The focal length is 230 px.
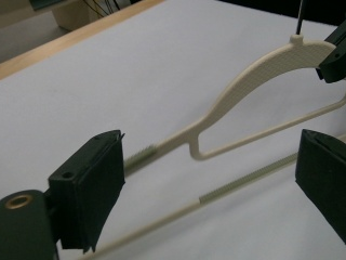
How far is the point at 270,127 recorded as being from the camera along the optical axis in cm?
28.0

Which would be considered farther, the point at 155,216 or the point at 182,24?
the point at 182,24

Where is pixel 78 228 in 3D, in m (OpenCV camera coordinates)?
(-0.027, 0.028, 0.068)

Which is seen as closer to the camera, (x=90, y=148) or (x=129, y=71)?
(x=90, y=148)

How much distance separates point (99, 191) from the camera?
0.252 feet

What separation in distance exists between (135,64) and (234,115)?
19.2cm

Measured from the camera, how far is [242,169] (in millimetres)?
243

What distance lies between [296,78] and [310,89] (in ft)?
0.093

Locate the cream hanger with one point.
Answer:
(259, 73)

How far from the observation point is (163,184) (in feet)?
0.780

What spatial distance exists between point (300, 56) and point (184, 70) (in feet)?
0.803

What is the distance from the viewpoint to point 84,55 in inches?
16.52

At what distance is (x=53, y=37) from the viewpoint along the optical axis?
1.810 metres

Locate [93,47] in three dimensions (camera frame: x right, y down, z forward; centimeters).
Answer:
(-14.5, -15.0, 43.6)

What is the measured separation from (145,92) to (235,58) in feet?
0.543

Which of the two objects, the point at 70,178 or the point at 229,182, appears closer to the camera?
the point at 70,178

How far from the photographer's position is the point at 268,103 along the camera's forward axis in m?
0.310

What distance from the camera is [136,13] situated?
571 millimetres
